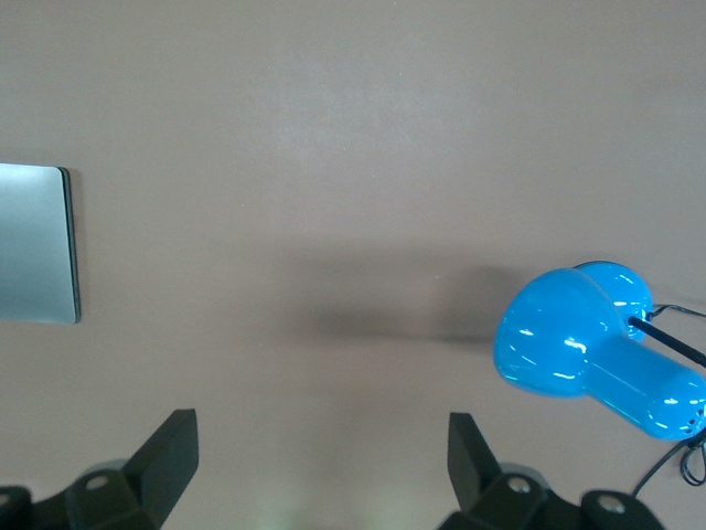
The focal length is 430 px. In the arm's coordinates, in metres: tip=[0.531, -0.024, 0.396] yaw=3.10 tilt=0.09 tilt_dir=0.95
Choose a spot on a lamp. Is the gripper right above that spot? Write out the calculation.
Lamp: pixel (596, 353)
Going straight down, the gripper lands at: (359, 254)
Offset right in the image: about 0.180 m
Offset up in the image: about -0.033 m
Image right, in the arm's axes = (cos(yaw), sin(yaw)) = (cos(3.10), sin(3.10)) = (-0.999, 0.042)
Image up, in the arm's axes = (-sin(yaw), cos(yaw)) = (-0.042, -0.999)
Move = offset right * image right + offset up * image up = 0.180 * (-0.999, 0.042) + (-0.033) * (-0.042, -0.999) = (-0.178, 0.041) m
Goal = tip + move = (0.531, -0.024) + (-0.178, 0.041) = (0.353, 0.017) m
Distance to move = sqrt((-0.178)^2 + 0.041^2) = 0.183 m
Lined up (within 0.02 m)? 0.183 >= 0.02, so no
